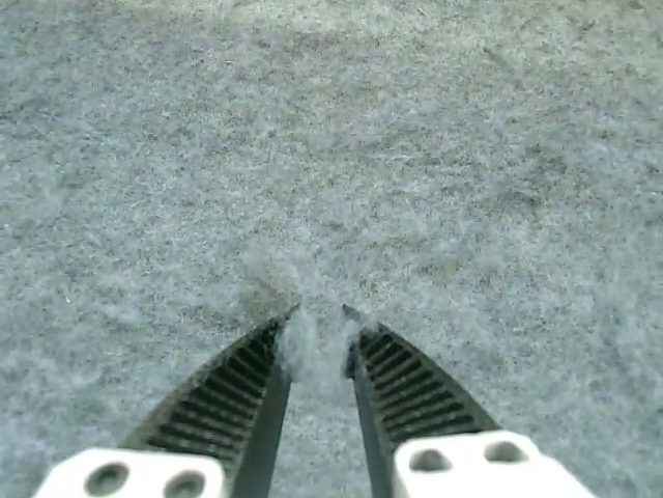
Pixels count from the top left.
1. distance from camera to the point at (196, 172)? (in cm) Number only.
18.6
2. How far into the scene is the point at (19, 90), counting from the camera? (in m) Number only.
0.196
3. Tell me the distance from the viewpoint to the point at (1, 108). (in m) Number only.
0.193
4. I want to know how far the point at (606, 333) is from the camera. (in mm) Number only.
171
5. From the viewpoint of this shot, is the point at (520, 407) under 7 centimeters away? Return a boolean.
false
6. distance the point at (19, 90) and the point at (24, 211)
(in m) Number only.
0.058
